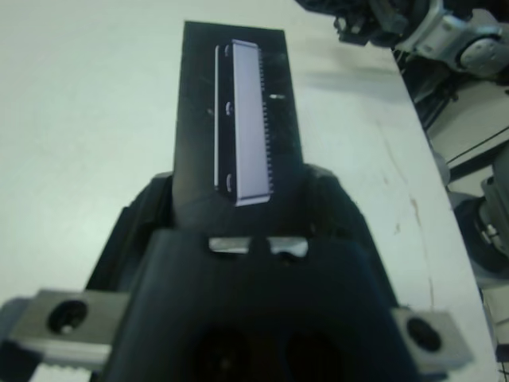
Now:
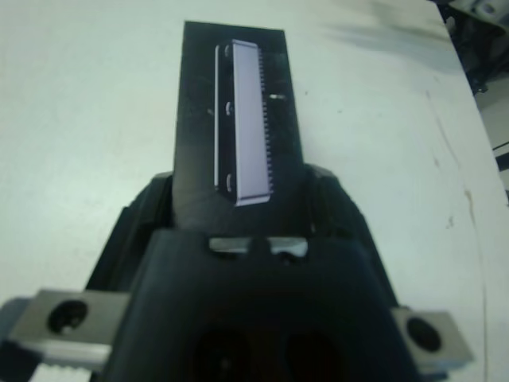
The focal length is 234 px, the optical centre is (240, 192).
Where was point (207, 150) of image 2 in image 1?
moved
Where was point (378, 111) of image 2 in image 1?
[336, 141]
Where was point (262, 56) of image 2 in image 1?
moved
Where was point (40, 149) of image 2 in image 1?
[68, 191]
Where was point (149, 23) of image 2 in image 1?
[148, 81]
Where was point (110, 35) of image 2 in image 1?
[118, 93]
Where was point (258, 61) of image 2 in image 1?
moved
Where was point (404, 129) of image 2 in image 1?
[358, 155]
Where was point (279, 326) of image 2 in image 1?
on the gripper
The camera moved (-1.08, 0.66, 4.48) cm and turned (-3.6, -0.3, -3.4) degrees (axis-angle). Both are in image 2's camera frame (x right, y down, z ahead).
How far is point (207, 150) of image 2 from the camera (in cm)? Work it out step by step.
In image 1: it moved, so can't triangulate
Depth by eye ≈ 10.1 cm
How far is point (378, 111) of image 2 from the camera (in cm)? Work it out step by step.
In image 1: (336, 141)
Lens distortion: small
Without the rotation = (336, 141) rotated by (3.6, 0.3, 3.4) degrees = (342, 131)
Parallax in x = 342 - 378 = -36 px
Pixels from centre = 342 - 240 = 102 px
Depth = (focal length × move right - pixels from centre × move ahead) / parallax = (234 × (-1.08) - 102 × 4.48) / (-36) = (-252.72 - 456.96) / (-36) = -709.68 / (-36) = 19.7 cm
